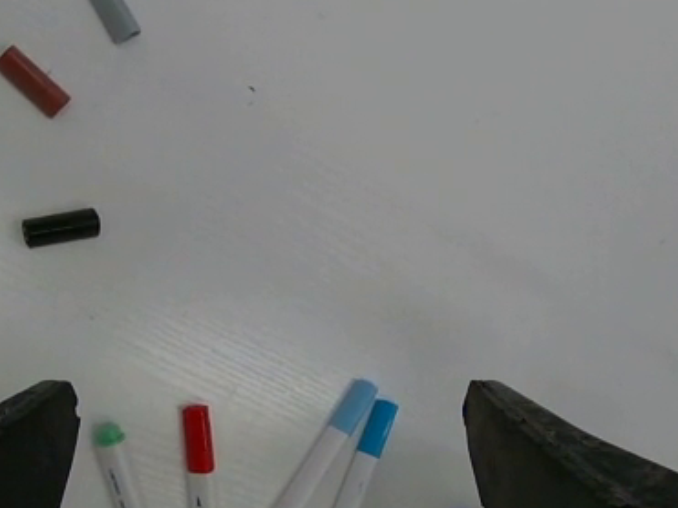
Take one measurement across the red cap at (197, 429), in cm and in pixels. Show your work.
Real size ≈ 3.0 cm
Edges: (195, 406), (201, 472)
Size in the image = √((201 - 195)² + (472 - 406)²) = 66 px
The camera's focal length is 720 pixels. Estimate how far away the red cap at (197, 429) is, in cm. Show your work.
Depth = focal length × real size / size in the image = 720 × 3.0 / 66 = 32.7 cm
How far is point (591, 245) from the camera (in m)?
0.46
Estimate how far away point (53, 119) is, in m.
0.30
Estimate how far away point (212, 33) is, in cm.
33.6
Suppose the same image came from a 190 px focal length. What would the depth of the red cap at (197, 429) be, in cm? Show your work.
Depth = focal length × real size / size in the image = 190 × 3.0 / 66 = 8.6 cm
